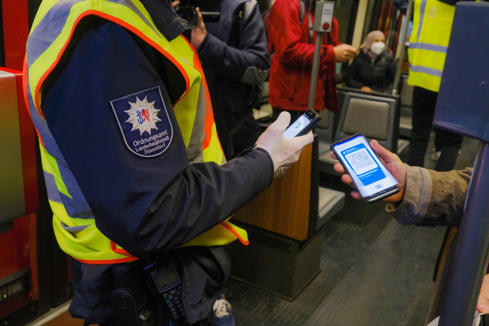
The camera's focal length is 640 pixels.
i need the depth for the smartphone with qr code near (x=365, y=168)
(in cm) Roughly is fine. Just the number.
132

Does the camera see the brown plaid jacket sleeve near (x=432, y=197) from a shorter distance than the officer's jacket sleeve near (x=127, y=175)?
no

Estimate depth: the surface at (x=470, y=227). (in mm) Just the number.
889

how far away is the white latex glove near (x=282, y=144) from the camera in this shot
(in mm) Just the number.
1311

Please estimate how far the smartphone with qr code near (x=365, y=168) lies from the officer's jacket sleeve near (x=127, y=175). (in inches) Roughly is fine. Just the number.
21

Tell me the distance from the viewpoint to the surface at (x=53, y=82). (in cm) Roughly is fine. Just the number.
101

